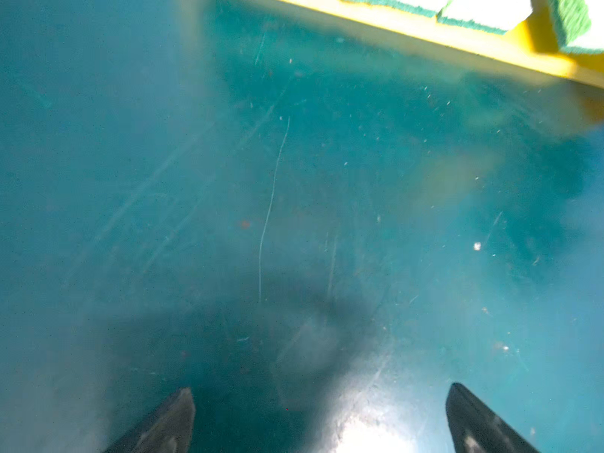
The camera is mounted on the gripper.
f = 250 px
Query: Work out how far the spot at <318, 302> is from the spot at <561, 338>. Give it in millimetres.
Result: Roughly 182 millimetres in a straight line.
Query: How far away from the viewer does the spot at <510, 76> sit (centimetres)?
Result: The spot at <510, 76> sits about 20.2 centimetres away.
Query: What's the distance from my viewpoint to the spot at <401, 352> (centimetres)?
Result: 12.5 centimetres from the camera.
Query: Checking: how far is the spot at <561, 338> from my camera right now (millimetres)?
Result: 160 millimetres.
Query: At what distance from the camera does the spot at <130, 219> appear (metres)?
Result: Its depth is about 0.107 metres.
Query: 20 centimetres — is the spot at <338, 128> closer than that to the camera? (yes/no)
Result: Yes
